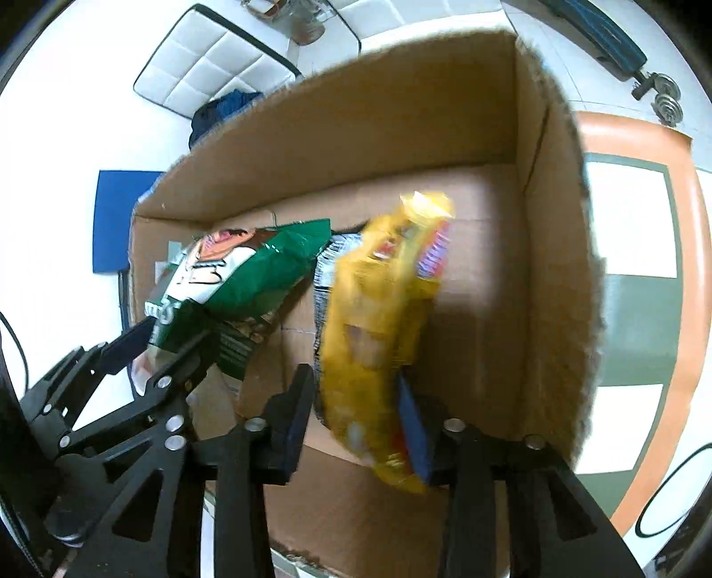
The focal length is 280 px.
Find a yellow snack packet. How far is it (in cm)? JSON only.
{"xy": [386, 283], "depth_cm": 11.2}
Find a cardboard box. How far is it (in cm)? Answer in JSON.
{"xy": [463, 115], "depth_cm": 9.4}
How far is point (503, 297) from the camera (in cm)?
14.2
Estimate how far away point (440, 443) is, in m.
0.072
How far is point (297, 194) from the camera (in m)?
0.206
